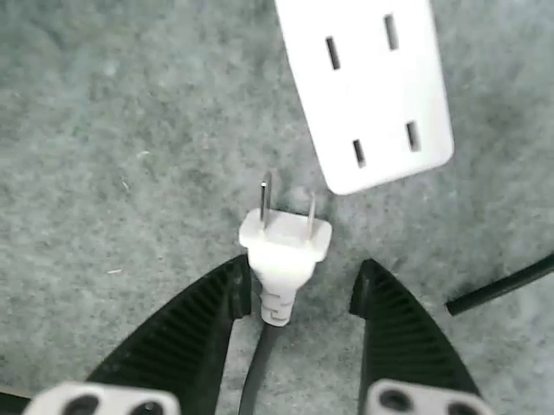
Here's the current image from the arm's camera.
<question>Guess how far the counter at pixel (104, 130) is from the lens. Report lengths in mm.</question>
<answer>About 104mm from the camera.</answer>
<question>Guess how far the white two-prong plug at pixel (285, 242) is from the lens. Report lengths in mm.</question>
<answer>About 106mm from the camera.</answer>
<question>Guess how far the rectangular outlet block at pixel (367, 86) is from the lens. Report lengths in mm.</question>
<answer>About 82mm from the camera.</answer>
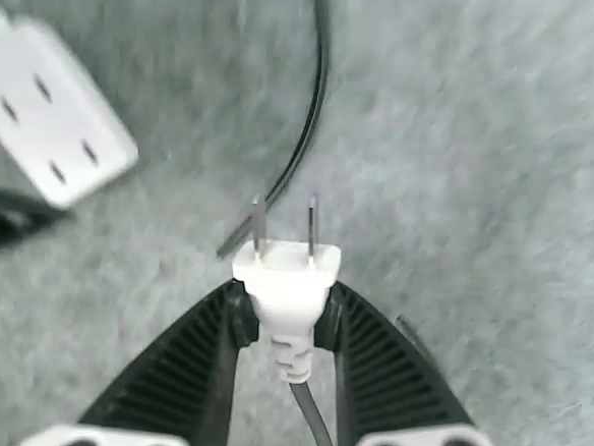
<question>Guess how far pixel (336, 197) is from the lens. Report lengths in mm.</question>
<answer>About 185mm from the camera.</answer>
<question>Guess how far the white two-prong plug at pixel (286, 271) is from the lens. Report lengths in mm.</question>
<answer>About 108mm from the camera.</answer>
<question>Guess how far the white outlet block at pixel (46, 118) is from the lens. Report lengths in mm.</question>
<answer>About 143mm from the camera.</answer>
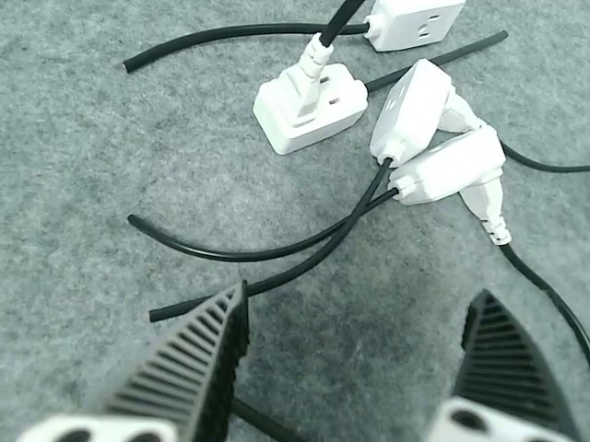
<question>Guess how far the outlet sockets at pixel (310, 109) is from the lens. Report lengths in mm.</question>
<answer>About 178mm from the camera.</answer>
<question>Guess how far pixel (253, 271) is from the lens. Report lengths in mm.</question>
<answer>About 179mm from the camera.</answer>
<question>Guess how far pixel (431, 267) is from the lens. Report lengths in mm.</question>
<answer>About 204mm from the camera.</answer>
